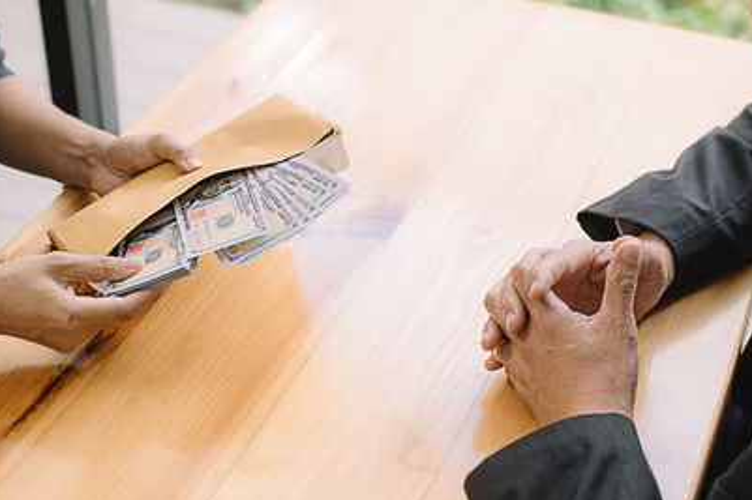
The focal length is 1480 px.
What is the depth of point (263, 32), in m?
1.48
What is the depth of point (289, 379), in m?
1.13
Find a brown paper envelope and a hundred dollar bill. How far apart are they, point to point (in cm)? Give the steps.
Brown paper envelope: at (216, 156), depth ~ 123.3 cm
Hundred dollar bill: at (154, 255), depth ~ 117.2 cm
Offset in the image plane ~ 9.3 cm
Depth offset = 123.3 - 117.2 = 6.1 cm
Distance = sqrt(offset in the image plane**2 + depth offset**2) = sqrt(9.3**2 + 6.1**2) = 11.1 cm
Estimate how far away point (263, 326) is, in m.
1.17
